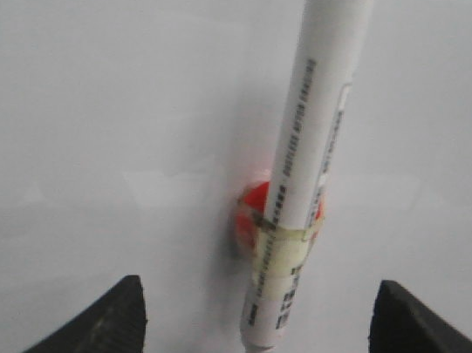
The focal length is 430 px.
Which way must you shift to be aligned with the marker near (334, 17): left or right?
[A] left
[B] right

B

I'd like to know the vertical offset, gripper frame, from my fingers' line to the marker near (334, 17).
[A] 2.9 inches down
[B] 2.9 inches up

B

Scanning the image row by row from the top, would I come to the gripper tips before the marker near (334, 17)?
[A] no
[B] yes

A

